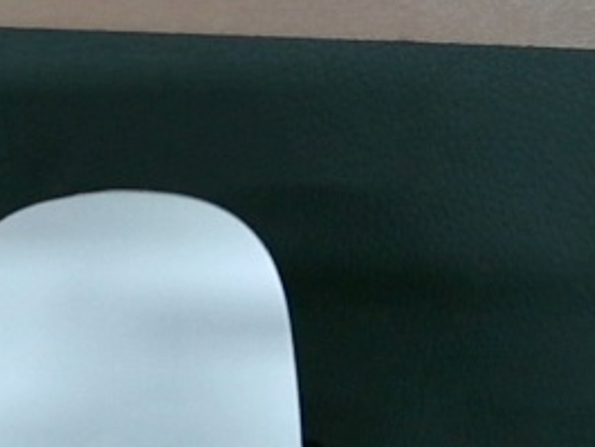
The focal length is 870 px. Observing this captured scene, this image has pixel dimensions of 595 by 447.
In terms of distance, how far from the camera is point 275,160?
181 millimetres

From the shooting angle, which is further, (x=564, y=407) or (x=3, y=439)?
(x=564, y=407)

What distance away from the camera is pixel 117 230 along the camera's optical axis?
0.141 meters

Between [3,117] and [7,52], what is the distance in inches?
0.55

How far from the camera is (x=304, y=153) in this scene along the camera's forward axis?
181 mm

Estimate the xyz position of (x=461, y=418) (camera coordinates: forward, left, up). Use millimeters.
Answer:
(195, -34, -41)

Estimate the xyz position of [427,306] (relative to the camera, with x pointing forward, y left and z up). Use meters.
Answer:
(0.189, -0.026, -0.017)

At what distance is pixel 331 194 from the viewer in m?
0.183

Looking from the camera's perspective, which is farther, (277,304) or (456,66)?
(456,66)

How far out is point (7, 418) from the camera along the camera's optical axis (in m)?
0.137

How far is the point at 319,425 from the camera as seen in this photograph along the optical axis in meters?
0.196

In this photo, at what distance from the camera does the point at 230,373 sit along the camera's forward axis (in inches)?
5.57

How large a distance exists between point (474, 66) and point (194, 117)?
0.187 ft

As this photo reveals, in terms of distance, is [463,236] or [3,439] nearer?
[3,439]

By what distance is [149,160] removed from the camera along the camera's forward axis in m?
0.182

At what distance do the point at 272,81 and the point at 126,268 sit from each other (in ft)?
0.184

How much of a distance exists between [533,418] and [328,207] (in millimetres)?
62

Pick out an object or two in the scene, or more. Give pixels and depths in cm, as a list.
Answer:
- white mouse (113, 342): 13.9 cm
